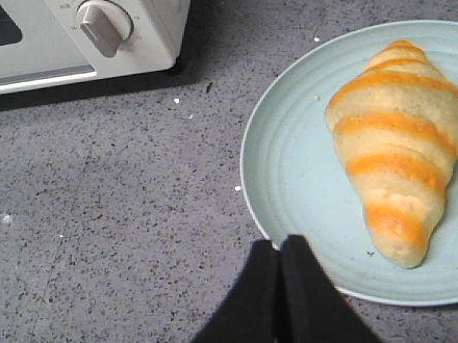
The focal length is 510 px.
> What is the Euclidean distance from the gripper fingertips to the golden-brown bread at (398,122)? Tell me briefly.
approx 18 centimeters
